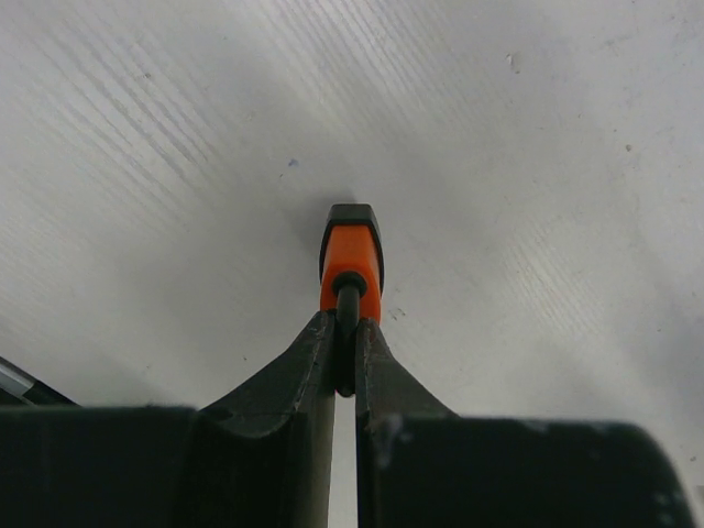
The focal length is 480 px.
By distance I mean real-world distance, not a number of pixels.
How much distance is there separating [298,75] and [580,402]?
0.781 ft

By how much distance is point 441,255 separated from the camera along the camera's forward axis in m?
0.221

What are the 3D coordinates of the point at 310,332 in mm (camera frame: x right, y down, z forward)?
(-11, 18, 126)

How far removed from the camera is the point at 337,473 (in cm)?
4.8

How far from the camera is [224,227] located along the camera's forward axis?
0.199 metres

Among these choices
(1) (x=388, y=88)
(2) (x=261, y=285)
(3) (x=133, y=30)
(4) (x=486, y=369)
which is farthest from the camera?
(4) (x=486, y=369)

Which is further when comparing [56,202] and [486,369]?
[486,369]

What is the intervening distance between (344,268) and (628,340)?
19.9 centimetres

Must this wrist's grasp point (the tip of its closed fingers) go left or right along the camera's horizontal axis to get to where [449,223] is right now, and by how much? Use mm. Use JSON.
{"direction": "right", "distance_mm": 46}

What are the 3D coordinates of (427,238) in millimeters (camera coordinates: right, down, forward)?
(34, -12, 217)

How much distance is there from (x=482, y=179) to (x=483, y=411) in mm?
134

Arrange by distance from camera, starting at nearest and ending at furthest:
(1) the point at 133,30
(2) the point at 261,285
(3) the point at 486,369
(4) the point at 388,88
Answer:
(1) the point at 133,30, (4) the point at 388,88, (2) the point at 261,285, (3) the point at 486,369

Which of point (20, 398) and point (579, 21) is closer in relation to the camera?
point (579, 21)

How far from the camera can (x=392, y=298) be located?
0.741ft

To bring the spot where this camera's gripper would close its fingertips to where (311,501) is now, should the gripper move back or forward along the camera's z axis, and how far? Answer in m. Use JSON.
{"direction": "back", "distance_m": 0.067}

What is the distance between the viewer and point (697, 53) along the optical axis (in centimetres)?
20.3

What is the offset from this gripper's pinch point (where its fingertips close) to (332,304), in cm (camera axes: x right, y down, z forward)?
(-0.5, -0.6, 0.4)

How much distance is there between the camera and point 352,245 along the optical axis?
6.22 inches

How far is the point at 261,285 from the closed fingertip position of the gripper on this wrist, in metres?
0.074

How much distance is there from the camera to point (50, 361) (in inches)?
8.23

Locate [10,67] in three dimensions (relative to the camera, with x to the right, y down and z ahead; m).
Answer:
(-0.117, -0.067, 0.164)

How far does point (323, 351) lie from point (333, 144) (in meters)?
0.107

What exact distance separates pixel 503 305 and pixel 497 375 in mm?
44

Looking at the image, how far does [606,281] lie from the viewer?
244 mm

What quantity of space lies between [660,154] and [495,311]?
10.7cm

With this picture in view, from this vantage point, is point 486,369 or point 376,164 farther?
point 486,369

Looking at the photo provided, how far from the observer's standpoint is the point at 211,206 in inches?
7.66
